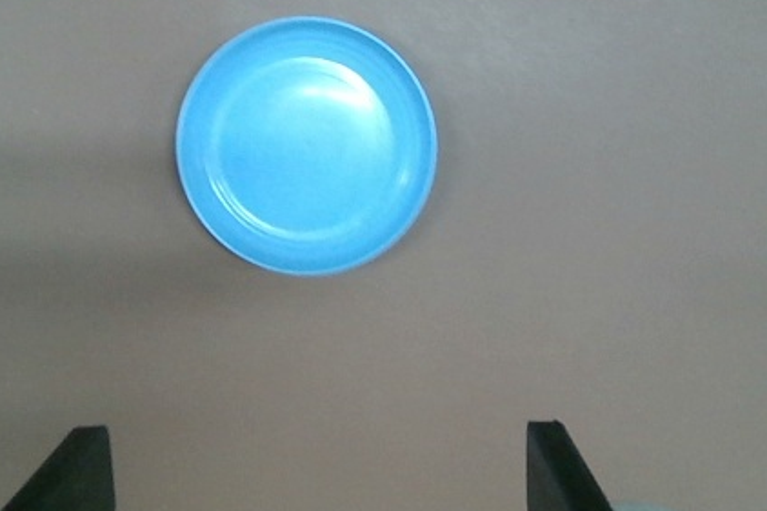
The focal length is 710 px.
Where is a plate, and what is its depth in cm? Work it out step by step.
Position in the image: (308, 140)
Edge pixels: (177, 145), (437, 145)
Apparent span = 437 - 177 = 260 px
True span ≈ 19.8 cm
Depth = focal length * true span / apparent span = 710 * 19.8 / 260 = 54.1 cm
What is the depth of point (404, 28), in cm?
54.9
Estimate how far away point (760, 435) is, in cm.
61.7
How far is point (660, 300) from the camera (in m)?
0.593
